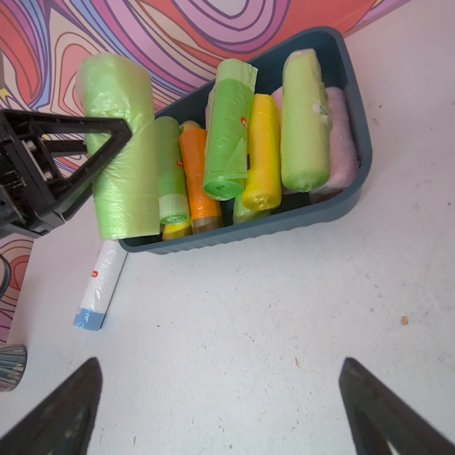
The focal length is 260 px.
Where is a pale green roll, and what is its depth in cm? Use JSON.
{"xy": [306, 120], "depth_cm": 26.6}
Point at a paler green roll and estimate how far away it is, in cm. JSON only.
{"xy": [115, 81], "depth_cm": 20.3}
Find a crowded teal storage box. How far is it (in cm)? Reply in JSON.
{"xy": [297, 214], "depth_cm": 25.6}
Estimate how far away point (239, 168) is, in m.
0.262
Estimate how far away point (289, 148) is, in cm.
27.0
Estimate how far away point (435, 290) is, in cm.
23.6
